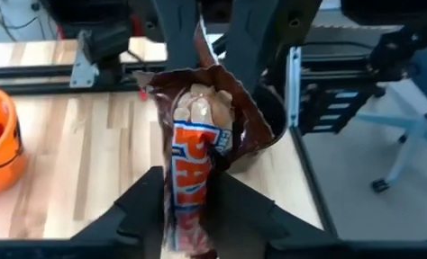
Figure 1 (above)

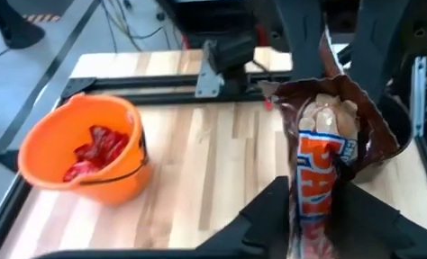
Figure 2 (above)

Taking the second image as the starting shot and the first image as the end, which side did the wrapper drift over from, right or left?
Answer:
Right
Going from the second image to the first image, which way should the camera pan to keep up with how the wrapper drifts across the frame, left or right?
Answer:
Left
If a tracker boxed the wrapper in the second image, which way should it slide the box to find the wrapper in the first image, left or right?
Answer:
Left
